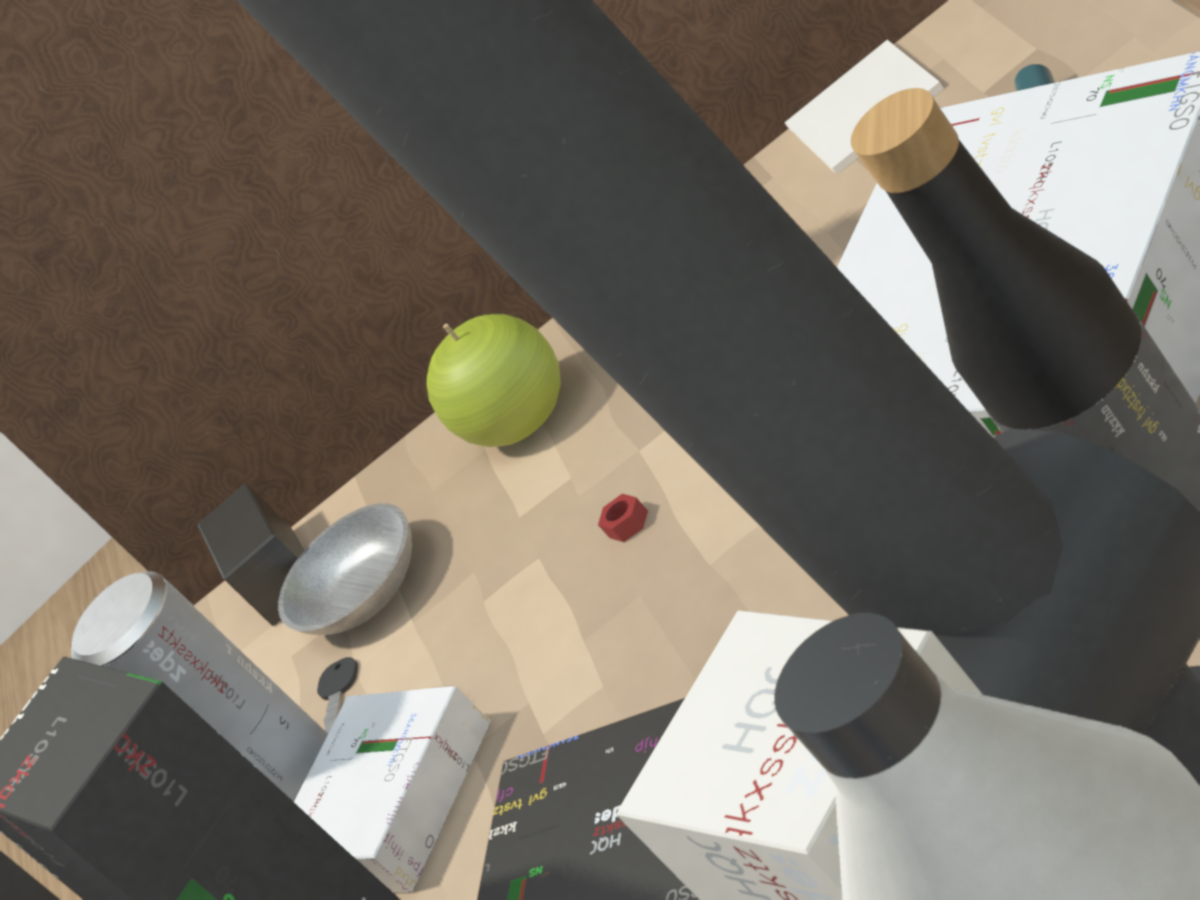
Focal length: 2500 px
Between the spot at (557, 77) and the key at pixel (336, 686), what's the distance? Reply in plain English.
The segment joining the spot at (557, 77) and the key at pixel (336, 686) has a length of 0.61 m.
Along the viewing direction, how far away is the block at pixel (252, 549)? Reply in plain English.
The block at pixel (252, 549) lies at roughly 1.25 m from the camera.
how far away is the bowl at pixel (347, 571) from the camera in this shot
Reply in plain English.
In camera coordinates, the bowl at pixel (347, 571) has a depth of 1.26 m.
